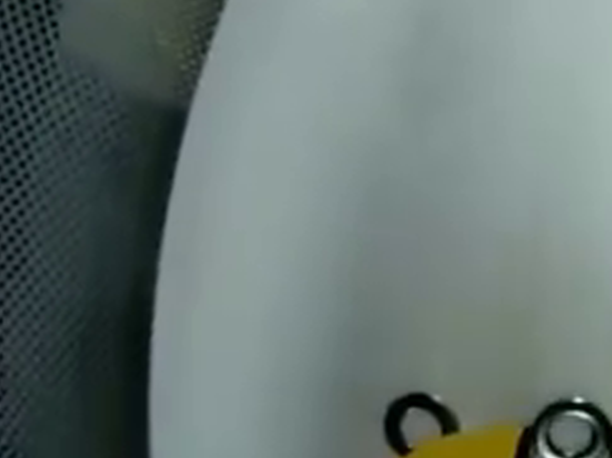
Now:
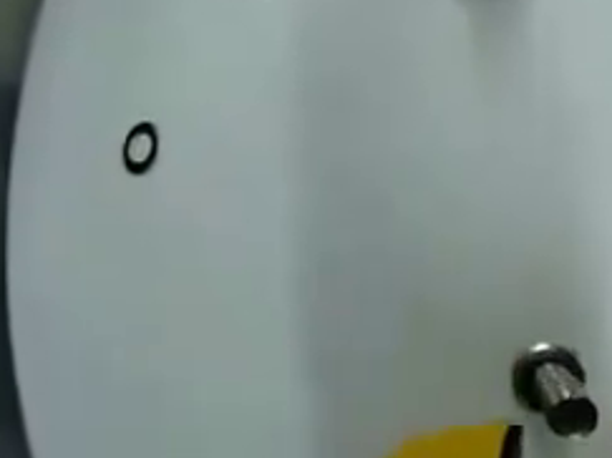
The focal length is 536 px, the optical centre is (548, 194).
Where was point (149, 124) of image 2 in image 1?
[434, 402]
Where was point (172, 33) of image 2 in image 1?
[480, 265]
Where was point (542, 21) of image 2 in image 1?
out of view
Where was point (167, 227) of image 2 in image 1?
out of view
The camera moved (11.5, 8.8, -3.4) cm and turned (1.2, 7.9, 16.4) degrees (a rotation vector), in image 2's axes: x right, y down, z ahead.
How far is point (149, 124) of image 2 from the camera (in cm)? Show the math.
Match in image 1: (434, 402)
Lens distortion: too large to triangulate
Estimated depth ≈ 15.3 cm
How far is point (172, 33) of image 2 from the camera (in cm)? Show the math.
Match in image 1: (480, 265)
Lens distortion: too large to triangulate
Estimated depth ≈ 16.1 cm
